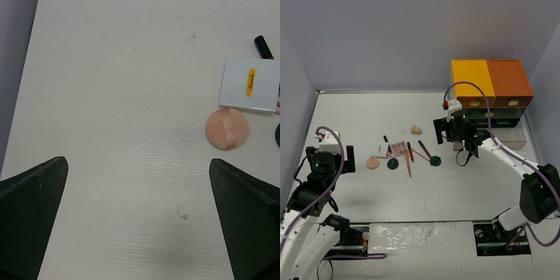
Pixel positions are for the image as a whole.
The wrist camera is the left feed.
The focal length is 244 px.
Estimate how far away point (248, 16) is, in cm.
37.8
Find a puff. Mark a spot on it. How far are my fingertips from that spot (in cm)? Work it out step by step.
Where the fingertips would meet: at (138, 162), depth ≈ 14.9 cm
Puff: at (227, 128), depth ≈ 33.1 cm
Forward = object depth − fingertip depth = 33.1 − 14.9 = 18.2 cm
Right of the fingertips ≈ 11.5 cm
Down from the fingertips ≈ -2.5 cm
Straight-line distance = √(forward² + right² + down²) = √(18.2² + 11.5² + (-2.5)²) = 21.7 cm
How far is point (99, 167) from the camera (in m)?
0.355
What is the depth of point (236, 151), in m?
0.333
